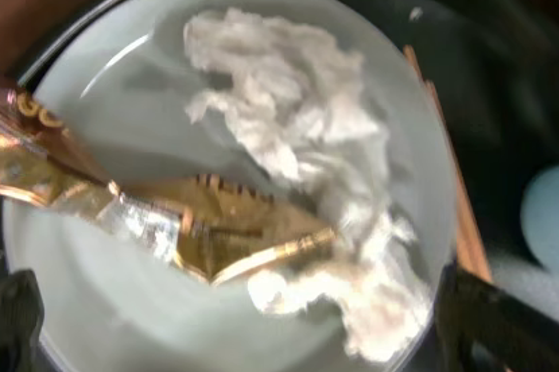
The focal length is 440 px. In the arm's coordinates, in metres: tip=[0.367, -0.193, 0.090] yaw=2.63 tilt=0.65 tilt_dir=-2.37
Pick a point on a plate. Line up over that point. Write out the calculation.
Plate: pixel (135, 317)
Spot straight below the gripper: (199, 256)
Error right in the picture ≈ -0.023 m
Error up in the picture ≈ -0.026 m
Picture right, in the arm's axes = (cos(yaw), sin(yaw)) = (cos(2.63), sin(2.63)) = (-0.872, 0.490)
Picture up, in the arm's axes = (-sin(yaw), cos(yaw)) = (-0.490, -0.872)
Move = error right × picture right + error up × picture up = -0.023 × (-0.872, 0.490) + (-0.026) × (-0.490, -0.872) = (0.033, 0.011) m
New position = tip + move = (0.367, -0.193) + (0.033, 0.011) = (0.400, -0.182) m
Distance to move = √(0.033² + 0.011²) = 0.035 m
Already lined up (within 0.02 m)? 0.035 ≥ 0.02, so no
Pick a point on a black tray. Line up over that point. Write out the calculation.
Black tray: pixel (535, 115)
Spot straight below the gripper: (199, 256)
Error right in the picture ≈ 0.189 m
Error up in the picture ≈ 0.070 m
Picture right, in the arm's axes = (cos(yaw), sin(yaw)) = (cos(2.63), sin(2.63)) = (-0.872, 0.490)
Picture up, in the arm's axes = (-sin(yaw), cos(yaw)) = (-0.490, -0.872)
Move = error right × picture right + error up × picture up = 0.189 × (-0.872, 0.490) + 0.070 × (-0.490, -0.872) = (-0.199, 0.032) m
New position = tip + move = (0.367, -0.193) + (-0.199, 0.032) = (0.168, -0.161) m
Distance to move = √((-0.199)² + 0.032²) = 0.202 m
Already lined up (within 0.02 m)? 0.202 ≥ 0.02, so no
